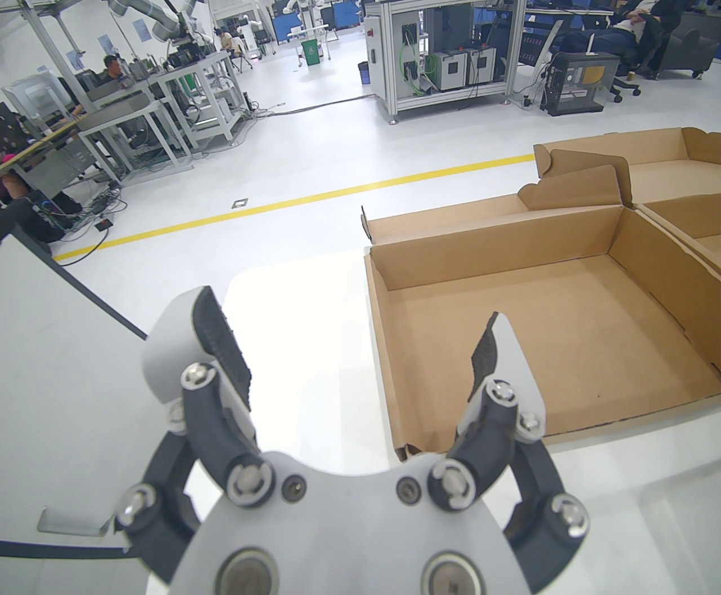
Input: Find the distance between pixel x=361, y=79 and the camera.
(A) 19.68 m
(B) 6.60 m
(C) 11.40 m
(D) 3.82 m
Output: D
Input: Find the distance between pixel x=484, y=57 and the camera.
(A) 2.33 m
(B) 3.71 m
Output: A
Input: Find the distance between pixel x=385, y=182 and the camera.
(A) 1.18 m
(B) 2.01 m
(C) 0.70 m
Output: B
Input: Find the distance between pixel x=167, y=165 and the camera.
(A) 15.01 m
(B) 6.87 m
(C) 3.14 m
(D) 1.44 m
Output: C
